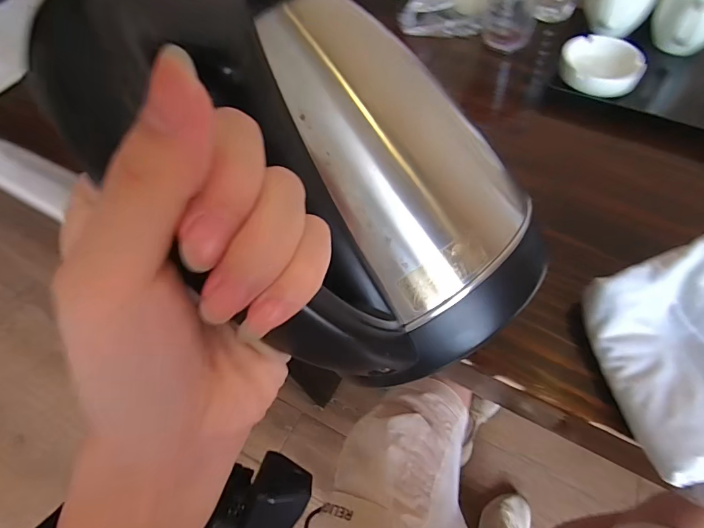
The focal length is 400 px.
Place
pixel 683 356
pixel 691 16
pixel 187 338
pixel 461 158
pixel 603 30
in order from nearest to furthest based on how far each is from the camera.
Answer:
pixel 187 338 < pixel 461 158 < pixel 683 356 < pixel 691 16 < pixel 603 30

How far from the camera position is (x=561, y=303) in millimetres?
333

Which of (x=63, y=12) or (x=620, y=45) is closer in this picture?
(x=63, y=12)

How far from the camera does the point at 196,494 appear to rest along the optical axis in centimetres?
16.7

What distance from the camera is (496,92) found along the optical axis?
0.567m

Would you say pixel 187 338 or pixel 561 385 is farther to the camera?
pixel 561 385

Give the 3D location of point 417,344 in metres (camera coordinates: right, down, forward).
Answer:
(0.029, 0.035, 0.174)

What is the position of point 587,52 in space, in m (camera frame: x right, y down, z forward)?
(0.279, -0.250, 0.450)

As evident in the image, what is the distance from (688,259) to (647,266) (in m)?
0.027

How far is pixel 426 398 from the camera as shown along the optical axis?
54.1 cm

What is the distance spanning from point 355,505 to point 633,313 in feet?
1.180

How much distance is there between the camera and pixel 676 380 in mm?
255

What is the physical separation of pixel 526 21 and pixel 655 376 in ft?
1.445

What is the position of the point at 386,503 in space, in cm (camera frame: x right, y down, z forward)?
(4.1, 26.9, 44.9)

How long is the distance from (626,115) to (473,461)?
2.765 feet

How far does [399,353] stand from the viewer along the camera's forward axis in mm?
174

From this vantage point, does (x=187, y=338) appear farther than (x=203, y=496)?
No

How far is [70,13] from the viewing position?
0.395ft

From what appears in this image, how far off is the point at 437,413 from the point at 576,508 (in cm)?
65.4

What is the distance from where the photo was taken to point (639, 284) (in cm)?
27.6

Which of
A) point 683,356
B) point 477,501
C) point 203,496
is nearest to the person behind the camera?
point 203,496

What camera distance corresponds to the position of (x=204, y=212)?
4.22 inches
